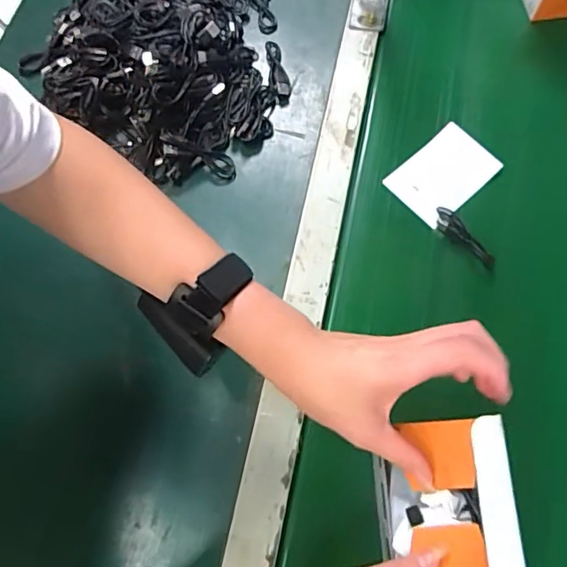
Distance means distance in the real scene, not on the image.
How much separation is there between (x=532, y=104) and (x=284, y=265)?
1.575ft

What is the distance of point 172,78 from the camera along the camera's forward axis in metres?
0.480

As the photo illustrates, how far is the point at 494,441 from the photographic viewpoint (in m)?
0.269

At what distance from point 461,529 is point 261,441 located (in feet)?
0.565

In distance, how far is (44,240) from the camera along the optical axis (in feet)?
1.847

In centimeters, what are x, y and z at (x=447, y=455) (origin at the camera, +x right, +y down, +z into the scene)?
(10.4, 10.8, 33.0)

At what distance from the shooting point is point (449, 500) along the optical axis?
0.322 meters

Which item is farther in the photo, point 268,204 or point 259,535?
point 268,204

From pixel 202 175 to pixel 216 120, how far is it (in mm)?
59

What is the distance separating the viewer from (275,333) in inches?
12.58

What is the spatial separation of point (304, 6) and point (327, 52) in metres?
0.074

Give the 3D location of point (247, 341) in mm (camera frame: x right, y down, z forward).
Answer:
(-22, 36, 324)

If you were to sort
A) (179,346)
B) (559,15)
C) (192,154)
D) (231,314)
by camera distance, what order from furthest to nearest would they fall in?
(559,15) → (192,154) → (179,346) → (231,314)

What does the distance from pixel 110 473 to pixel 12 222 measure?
28.8cm

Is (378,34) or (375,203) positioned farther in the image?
(378,34)

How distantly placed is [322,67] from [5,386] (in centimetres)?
48.2

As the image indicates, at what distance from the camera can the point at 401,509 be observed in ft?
1.077

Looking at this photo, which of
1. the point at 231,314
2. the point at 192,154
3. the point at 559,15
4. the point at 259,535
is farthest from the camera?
the point at 559,15

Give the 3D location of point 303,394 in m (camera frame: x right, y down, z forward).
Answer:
(0.013, 0.067, 0.320)

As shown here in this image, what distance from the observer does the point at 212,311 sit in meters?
0.313

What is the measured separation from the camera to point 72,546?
50.3cm

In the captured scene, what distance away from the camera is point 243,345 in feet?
1.071

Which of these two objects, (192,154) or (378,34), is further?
(378,34)
